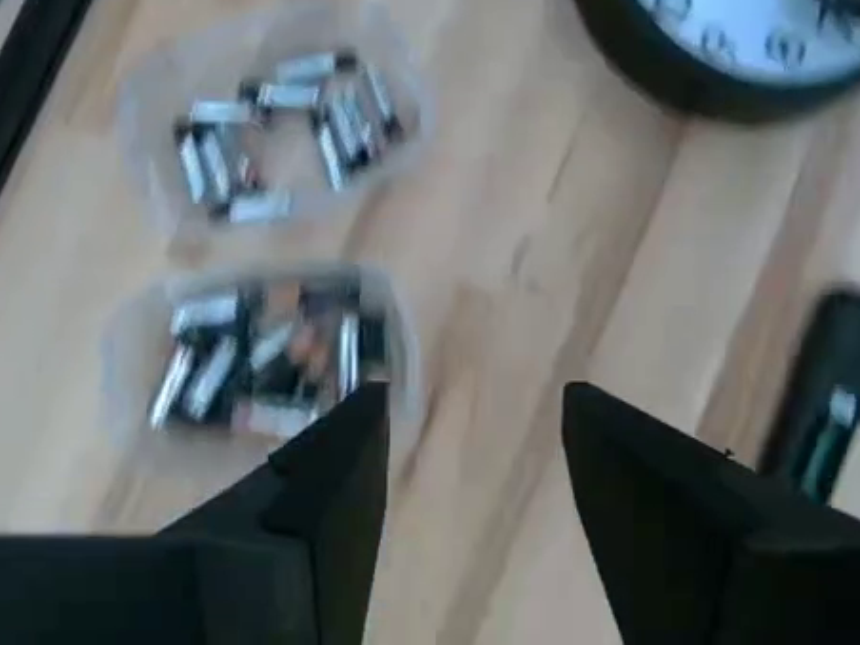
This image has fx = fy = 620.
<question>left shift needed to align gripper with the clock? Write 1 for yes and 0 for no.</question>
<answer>0</answer>
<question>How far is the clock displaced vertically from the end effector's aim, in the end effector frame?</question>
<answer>8.1 cm up.</answer>
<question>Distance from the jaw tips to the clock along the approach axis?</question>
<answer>26.8 cm.</answer>
